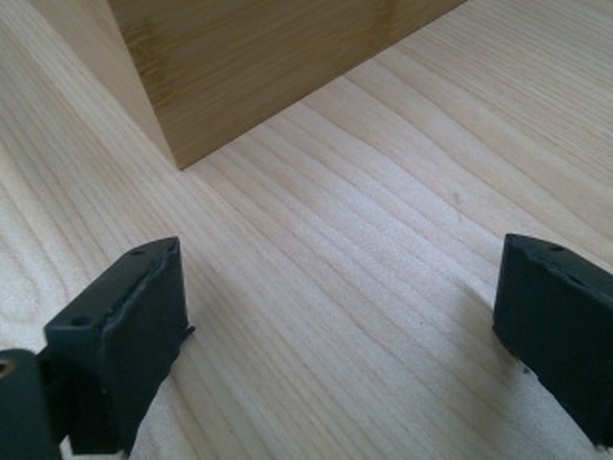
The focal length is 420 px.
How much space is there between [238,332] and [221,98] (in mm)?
63

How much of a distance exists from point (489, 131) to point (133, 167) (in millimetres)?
111

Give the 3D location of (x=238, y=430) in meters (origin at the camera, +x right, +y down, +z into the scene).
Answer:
(-0.015, 0.043, 0.090)

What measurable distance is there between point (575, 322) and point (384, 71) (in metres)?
0.11

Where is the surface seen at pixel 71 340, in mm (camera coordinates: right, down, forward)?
(-32, 15, 57)

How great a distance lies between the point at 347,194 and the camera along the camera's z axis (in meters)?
0.12

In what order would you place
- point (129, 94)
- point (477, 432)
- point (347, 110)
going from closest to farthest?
point (477, 432)
point (129, 94)
point (347, 110)

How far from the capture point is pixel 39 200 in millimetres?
119

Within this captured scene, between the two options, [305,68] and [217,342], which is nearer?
[217,342]

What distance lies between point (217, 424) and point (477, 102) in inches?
4.85

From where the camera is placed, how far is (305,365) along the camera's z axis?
0.10 meters

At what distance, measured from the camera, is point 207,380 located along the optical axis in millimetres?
95

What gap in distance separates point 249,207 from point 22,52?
111 millimetres

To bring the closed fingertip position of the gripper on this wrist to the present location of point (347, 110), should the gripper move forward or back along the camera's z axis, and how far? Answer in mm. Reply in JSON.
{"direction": "forward", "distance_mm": 24}

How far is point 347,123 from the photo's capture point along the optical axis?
133mm

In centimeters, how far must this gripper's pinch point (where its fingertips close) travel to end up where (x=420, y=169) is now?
3.7

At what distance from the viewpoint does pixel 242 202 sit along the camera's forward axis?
118 mm

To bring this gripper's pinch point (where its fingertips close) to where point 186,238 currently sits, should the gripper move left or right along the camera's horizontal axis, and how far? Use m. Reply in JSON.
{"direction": "left", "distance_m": 0.041}

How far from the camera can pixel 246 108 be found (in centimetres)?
12.4

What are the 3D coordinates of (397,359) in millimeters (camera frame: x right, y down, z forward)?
(21, 30, 97)

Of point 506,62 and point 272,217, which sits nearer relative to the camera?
point 272,217

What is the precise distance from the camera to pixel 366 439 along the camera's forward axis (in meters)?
0.09

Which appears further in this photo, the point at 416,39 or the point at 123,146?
the point at 416,39

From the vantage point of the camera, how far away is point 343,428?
90 mm

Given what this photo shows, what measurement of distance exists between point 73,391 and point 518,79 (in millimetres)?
155

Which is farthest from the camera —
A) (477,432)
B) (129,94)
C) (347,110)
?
(347,110)

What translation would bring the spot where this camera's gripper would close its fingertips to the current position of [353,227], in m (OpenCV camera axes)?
(0.004, -0.007, 0.002)
